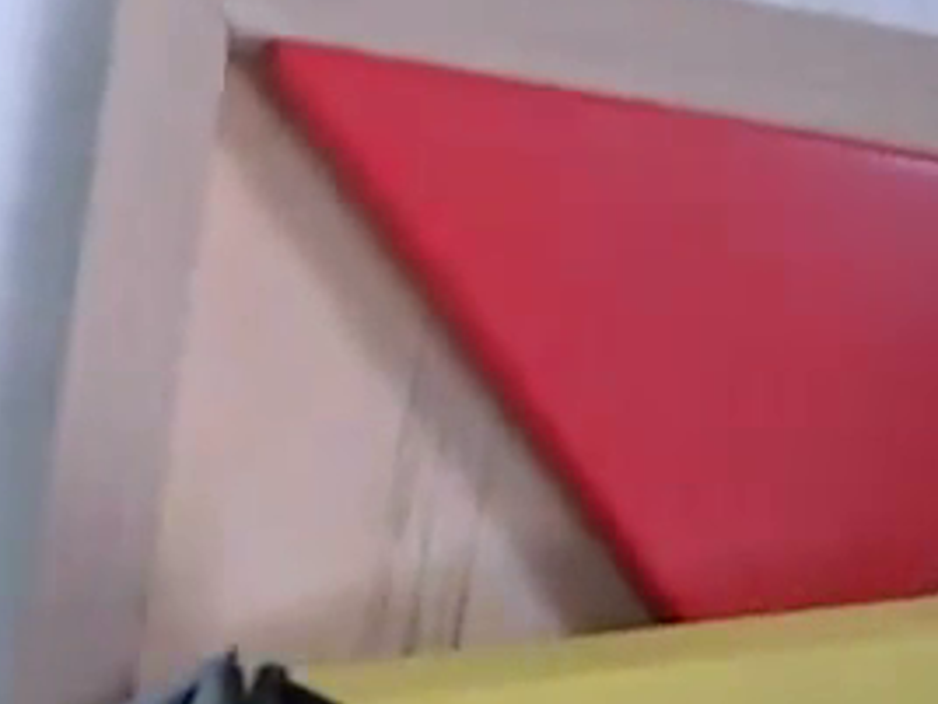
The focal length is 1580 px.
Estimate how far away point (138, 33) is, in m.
0.128
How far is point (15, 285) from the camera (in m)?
0.133
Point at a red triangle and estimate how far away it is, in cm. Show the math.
Location: (806, 366)
Edges: (740, 610), (824, 137)
Size in the image = √((824 − 740)² + (610 − 137)²) = 480 px
Actual size ≈ 4.1 cm
Depth = focal length × actual size ÷ size in the image = 1580 × 4.1 ÷ 480 = 13.5 cm
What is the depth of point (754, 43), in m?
0.133
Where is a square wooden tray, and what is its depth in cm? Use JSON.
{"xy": [292, 478], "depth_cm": 13.5}
